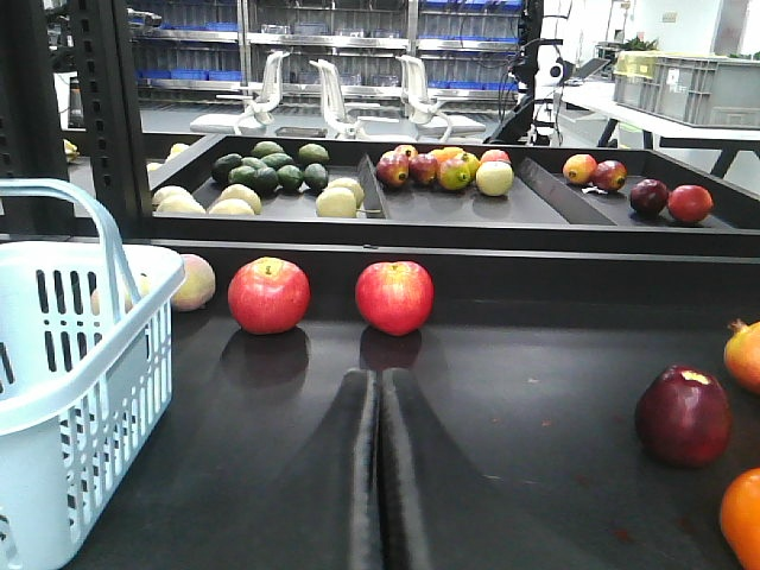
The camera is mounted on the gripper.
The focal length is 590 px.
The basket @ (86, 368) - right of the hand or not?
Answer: Nope
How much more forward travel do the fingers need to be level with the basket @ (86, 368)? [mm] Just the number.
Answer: 221
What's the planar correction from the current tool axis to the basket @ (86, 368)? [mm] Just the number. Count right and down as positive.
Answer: [-178, 119]
